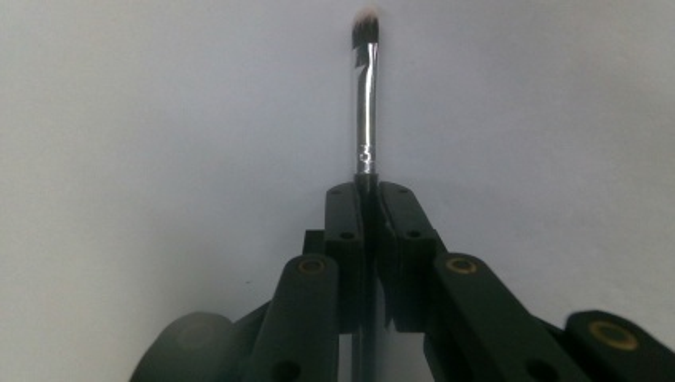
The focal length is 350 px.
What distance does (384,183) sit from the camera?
102 mm

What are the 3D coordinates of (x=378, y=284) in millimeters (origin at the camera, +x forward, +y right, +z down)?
(88, 11, 24)

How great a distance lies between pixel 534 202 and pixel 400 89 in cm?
5.4

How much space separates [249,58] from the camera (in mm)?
113

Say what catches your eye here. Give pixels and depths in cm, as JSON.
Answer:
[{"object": "thin brush", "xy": [365, 102], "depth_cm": 11.0}]

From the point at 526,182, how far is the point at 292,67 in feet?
0.27

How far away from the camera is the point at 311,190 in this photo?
111 mm

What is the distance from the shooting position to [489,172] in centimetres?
10.7

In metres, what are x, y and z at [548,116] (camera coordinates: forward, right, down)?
(0.106, 0.066, -0.023)

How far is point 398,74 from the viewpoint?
0.360 ft

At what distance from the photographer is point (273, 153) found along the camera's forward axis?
0.11 m

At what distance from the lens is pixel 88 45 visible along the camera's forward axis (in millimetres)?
117

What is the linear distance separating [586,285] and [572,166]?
3.7 centimetres

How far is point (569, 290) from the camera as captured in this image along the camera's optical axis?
4.15 inches

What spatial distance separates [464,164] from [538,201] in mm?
25
